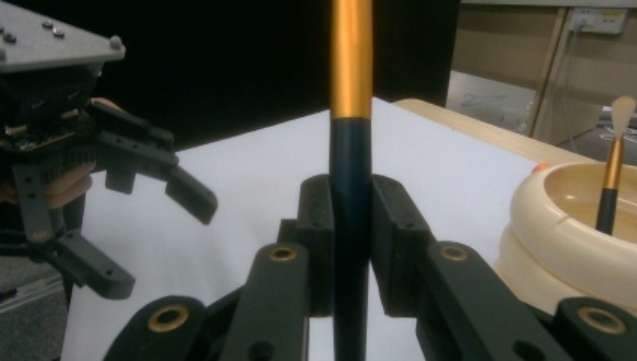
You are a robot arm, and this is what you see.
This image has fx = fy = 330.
Please report the distance between the lens and the surface at (319, 136). Measure in metres.
0.509 m
depth of the surface at (362, 77)
Measure in metres.
0.085 m
Check which of the surface at (280, 103) and the surface at (359, 242) is farther from the camera.
the surface at (280, 103)
At what distance from the camera does the surface at (33, 345) appear, in metres?
1.064 m
